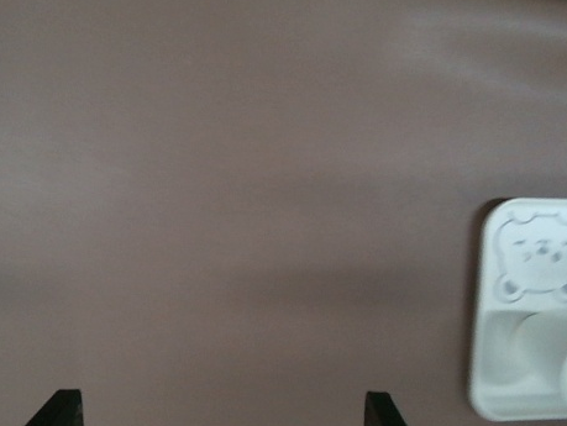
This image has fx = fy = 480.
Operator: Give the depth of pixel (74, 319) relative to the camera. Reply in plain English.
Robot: From where the picture was taken, pixel (74, 319) is about 41.6 centimetres away.
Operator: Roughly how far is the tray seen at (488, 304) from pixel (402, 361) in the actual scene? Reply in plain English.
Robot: The direct distance between the tray seen at (488, 304) and pixel (402, 361) works out to 10.2 centimetres.
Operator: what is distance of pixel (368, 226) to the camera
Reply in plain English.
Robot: Relative to the camera, pixel (368, 226) sits at a depth of 45.8 centimetres.
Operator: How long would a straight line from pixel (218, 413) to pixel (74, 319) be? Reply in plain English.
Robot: The 3D distance between pixel (218, 413) and pixel (74, 319) comes to 16.0 centimetres.
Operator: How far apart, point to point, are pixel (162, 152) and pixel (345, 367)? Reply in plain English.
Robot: Measured in 3D, the distance from pixel (162, 152) to pixel (345, 367) is 26.6 centimetres.
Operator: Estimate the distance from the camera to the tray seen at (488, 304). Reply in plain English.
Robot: Seen from the camera, the tray seen at (488, 304) lies at a depth of 48.0 centimetres.
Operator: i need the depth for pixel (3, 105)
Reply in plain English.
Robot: Pixel (3, 105) has a depth from the camera of 39.8 centimetres.
